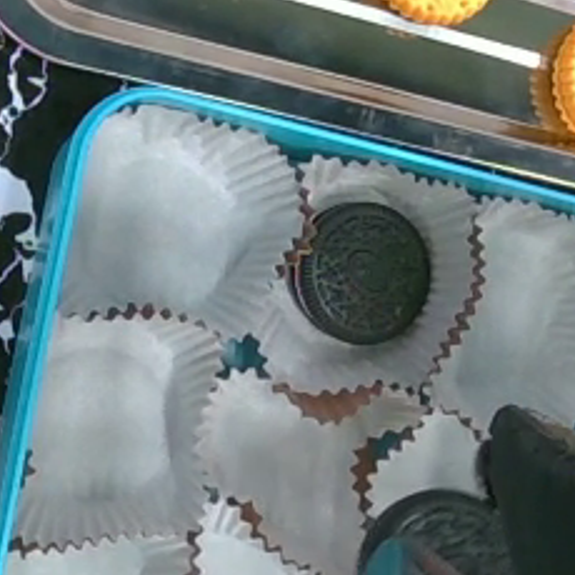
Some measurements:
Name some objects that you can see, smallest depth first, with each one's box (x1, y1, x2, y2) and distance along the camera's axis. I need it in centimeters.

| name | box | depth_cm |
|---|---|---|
| white paper baking cup | [12, 318, 220, 545] | 28.1 |
| white paper baking cup | [255, 158, 478, 392] | 30.6 |
| white paper baking cup | [365, 410, 480, 518] | 30.7 |
| white paper baking cup | [60, 105, 305, 338] | 30.8 |

